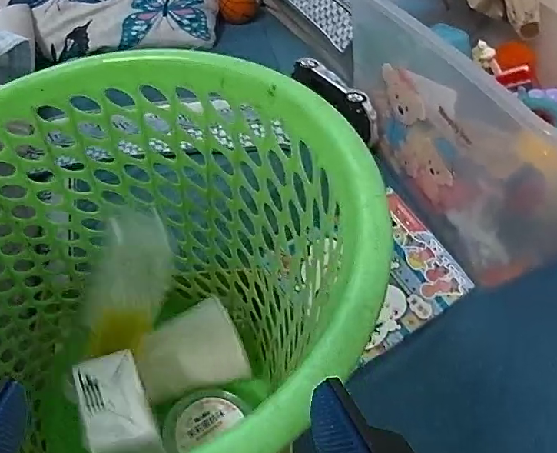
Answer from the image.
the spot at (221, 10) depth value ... 102.4 cm
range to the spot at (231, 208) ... 32.0 cm
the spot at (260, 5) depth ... 108.2 cm
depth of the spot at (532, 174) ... 42.1 cm
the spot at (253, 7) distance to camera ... 105.0 cm
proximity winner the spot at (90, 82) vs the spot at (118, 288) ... The spot at (90, 82)
